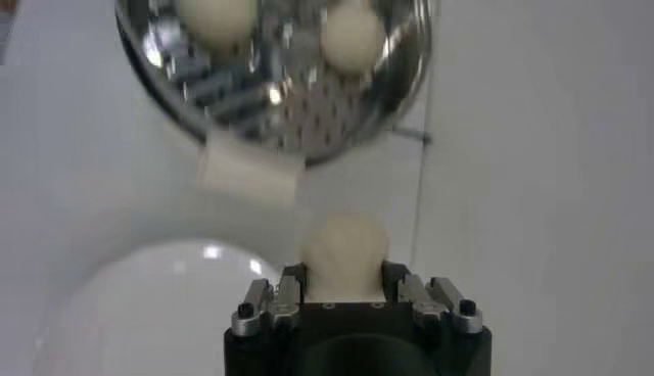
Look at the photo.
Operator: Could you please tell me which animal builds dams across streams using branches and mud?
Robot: The beaver
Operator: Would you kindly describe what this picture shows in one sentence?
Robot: A black gripper holds a pale, rounded, bun-like item over a white surface, with a shiny metal container holding similar items above and a white plate at the lower left.
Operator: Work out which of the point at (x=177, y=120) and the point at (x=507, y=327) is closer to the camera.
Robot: point at (x=177, y=120)
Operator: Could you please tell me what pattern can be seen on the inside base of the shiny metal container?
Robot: Rows of small holes
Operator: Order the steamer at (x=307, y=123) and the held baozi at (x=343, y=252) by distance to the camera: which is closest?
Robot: held baozi
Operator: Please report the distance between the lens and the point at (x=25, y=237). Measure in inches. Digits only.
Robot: 14.8
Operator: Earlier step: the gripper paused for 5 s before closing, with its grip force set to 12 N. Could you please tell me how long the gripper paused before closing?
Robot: 5 s
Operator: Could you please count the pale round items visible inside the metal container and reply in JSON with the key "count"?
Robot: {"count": 2}
